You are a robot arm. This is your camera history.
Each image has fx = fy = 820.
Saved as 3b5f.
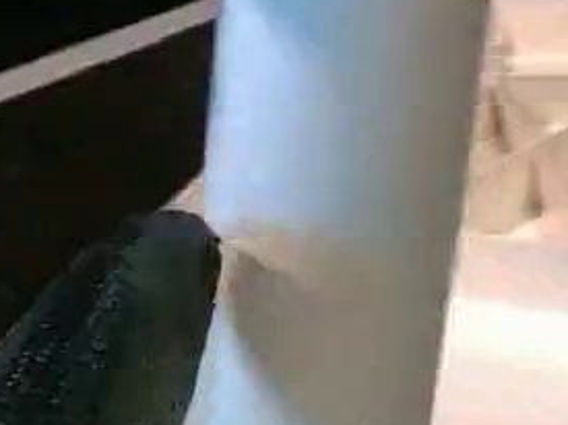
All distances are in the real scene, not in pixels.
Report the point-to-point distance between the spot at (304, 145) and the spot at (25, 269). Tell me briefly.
~404 mm
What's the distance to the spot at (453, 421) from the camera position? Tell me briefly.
Approximately 277 mm.
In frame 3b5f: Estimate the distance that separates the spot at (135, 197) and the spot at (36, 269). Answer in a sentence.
It's about 82 mm.
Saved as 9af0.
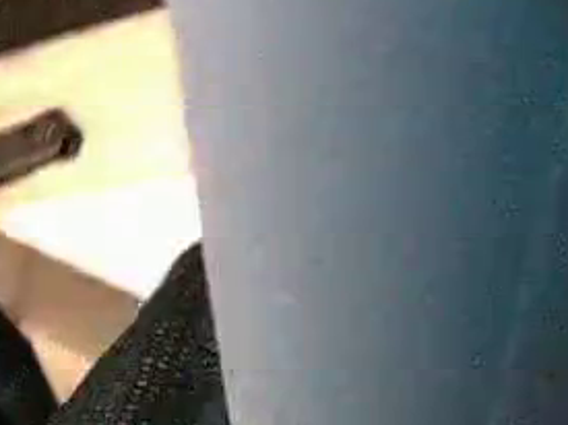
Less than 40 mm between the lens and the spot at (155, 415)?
no
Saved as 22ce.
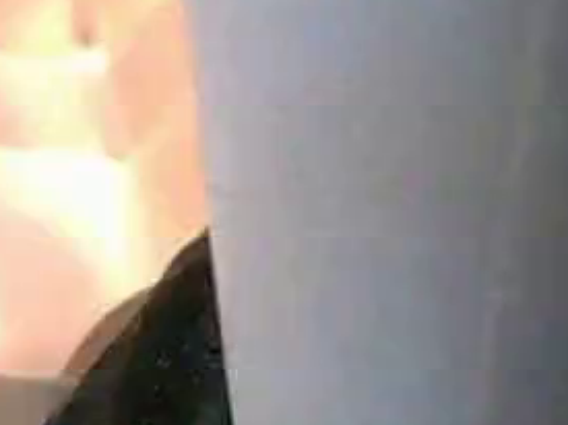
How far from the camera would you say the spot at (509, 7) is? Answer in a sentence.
It's 39 mm away.
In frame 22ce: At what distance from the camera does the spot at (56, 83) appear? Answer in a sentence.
I'd estimate 261 mm.
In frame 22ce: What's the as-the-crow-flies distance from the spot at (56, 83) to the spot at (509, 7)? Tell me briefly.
Looks like 238 mm.
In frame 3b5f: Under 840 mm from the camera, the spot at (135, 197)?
yes
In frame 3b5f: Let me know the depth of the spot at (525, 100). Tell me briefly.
Estimated at 497 mm.
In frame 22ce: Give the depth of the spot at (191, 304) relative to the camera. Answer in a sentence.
It's roughly 86 mm from the lens.
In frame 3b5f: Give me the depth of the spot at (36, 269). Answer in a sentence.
It's 489 mm away.
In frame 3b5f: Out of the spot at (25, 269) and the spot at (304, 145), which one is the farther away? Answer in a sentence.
The spot at (25, 269), it's more distant.
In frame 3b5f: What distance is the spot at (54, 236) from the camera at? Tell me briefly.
Close to 521 mm.
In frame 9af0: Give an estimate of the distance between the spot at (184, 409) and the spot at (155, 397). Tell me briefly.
Just about 3 mm.
